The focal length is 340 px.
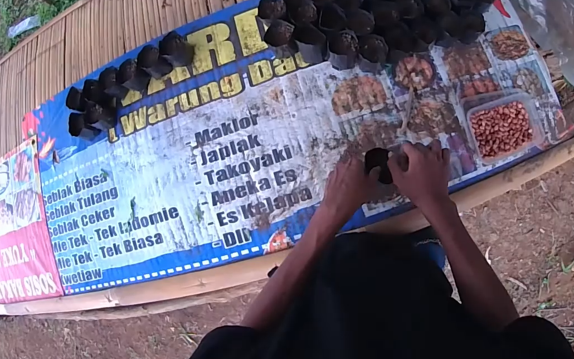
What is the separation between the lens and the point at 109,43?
0.811 metres

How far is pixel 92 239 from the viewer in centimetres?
77.2

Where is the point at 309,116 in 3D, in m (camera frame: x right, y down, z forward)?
(0.045, -0.128, 0.688)

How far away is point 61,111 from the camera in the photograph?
0.807 metres

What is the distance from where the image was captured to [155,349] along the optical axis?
157.4 cm

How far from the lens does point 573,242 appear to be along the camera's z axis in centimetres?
121.0

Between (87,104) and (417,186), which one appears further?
(87,104)

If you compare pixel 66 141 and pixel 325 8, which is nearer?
pixel 325 8

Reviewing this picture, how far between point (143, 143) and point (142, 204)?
0.140 m

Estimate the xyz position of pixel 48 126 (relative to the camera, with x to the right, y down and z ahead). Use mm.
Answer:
(-711, -125, 821)

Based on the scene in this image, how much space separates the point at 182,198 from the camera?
0.733m

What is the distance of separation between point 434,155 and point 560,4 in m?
0.789

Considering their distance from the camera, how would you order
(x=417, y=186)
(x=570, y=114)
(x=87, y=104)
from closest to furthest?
(x=417, y=186)
(x=570, y=114)
(x=87, y=104)

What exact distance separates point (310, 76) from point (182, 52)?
0.986 feet

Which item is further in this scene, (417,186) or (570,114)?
(570,114)

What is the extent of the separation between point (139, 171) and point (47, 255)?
0.433 meters

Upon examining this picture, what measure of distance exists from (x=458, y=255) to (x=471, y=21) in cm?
48.6

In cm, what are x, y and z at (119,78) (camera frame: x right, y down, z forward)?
(-40.3, -22.0, 71.5)

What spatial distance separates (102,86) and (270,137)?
1.458ft

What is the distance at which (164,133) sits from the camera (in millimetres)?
746

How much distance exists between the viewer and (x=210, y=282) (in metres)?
0.711

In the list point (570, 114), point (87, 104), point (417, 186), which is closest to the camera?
point (417, 186)

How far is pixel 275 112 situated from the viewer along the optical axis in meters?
0.704
